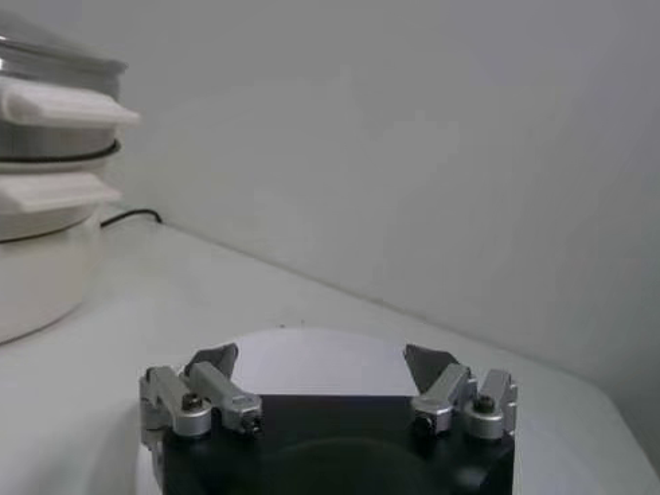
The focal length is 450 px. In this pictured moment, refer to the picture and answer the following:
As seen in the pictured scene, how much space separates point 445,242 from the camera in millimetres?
553

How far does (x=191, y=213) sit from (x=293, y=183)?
0.171 metres

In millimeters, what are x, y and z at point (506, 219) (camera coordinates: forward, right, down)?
(525, 201, -32)

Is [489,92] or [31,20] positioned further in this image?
[31,20]

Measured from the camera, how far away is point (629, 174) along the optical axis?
48.0 centimetres

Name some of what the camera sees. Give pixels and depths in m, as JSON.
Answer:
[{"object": "white plate", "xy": [311, 353], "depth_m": 0.399}]

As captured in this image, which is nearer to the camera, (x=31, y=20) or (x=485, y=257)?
(x=485, y=257)

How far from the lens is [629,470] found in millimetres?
397

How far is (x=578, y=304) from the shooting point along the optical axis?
0.525 meters

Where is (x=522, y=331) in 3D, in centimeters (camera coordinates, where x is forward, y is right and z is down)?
(55.1, 23.1, 10.2)

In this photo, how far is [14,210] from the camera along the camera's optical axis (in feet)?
0.857

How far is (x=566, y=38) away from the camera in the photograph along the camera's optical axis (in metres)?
0.470

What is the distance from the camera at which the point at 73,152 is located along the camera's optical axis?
31.4cm

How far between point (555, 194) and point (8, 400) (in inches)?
21.10

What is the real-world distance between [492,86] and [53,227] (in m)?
0.454

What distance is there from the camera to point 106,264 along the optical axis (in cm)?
49.3

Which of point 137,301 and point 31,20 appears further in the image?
point 31,20

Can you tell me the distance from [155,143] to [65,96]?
397 millimetres
